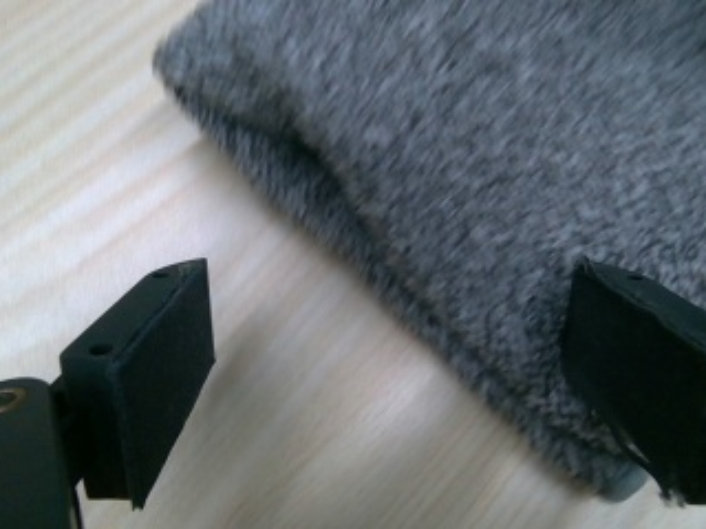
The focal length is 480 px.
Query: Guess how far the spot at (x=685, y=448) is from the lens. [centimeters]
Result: 6.5
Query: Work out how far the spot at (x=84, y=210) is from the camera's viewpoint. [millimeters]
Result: 119
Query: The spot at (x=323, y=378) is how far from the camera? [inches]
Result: 4.3
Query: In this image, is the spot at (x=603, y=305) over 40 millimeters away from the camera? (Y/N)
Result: Y.
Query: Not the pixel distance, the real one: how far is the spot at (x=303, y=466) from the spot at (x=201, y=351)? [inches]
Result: 1.4
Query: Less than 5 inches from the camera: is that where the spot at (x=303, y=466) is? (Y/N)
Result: Y.
